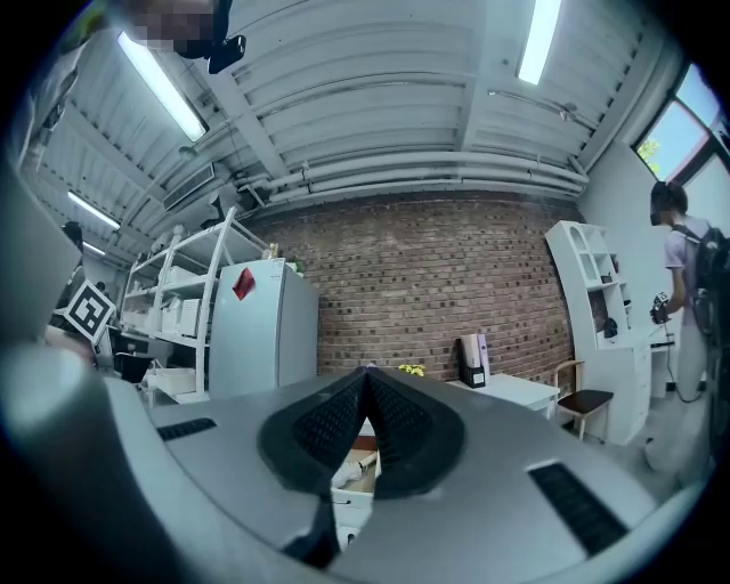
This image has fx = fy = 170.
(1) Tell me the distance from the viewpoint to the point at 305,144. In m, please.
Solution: I'd estimate 1.56m.
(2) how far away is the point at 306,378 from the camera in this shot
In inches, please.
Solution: It's 42in away.
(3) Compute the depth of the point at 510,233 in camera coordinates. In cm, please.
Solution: Roughly 147cm.
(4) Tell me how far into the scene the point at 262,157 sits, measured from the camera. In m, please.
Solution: Its depth is about 1.48m.
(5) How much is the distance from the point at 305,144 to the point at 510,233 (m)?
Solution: Roughly 2.44m in a straight line.
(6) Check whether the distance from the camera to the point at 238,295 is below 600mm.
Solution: no
